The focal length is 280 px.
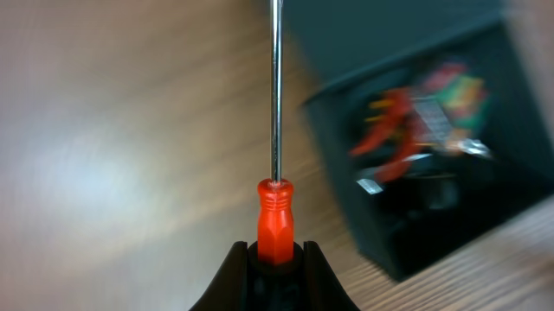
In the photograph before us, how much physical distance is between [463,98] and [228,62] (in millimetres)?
254

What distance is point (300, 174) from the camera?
30.4 cm

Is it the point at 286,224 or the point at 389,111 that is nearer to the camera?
the point at 286,224

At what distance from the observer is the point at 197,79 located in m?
0.285

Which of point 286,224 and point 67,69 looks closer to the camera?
point 286,224

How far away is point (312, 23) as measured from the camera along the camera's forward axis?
0.241 meters

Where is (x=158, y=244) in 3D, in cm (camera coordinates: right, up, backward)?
(-12.1, -9.1, -28.6)

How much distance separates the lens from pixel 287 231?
81 millimetres

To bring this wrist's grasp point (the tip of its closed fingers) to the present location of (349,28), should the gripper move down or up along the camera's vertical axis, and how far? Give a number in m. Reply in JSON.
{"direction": "up", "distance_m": 0.142}

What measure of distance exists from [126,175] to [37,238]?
10.3 cm

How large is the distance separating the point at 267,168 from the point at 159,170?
0.361 ft

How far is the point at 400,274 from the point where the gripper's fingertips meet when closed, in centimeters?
19.4

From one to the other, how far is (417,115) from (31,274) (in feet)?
1.371

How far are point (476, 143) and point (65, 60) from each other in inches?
17.33

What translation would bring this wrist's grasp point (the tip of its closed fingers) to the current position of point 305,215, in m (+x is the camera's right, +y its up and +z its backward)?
(0.031, -0.031, -0.212)

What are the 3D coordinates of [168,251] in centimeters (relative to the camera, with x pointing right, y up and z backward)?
(-11.2, -9.9, -28.8)

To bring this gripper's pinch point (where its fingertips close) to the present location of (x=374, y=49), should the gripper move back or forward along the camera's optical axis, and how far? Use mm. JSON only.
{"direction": "forward", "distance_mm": 133}

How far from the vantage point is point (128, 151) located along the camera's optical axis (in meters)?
0.278

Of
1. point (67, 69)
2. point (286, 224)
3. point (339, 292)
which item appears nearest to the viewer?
point (339, 292)

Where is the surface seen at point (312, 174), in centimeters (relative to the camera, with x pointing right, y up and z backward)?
(3.9, -1.9, -30.6)

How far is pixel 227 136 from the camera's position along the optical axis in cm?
29.2

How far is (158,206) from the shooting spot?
0.934ft

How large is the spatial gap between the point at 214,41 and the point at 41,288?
0.298 meters

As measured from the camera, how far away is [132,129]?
0.278 meters

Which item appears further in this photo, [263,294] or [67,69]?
[67,69]

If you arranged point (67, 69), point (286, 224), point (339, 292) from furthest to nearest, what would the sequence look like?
point (67, 69)
point (286, 224)
point (339, 292)

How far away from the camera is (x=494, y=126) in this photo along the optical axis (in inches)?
12.41
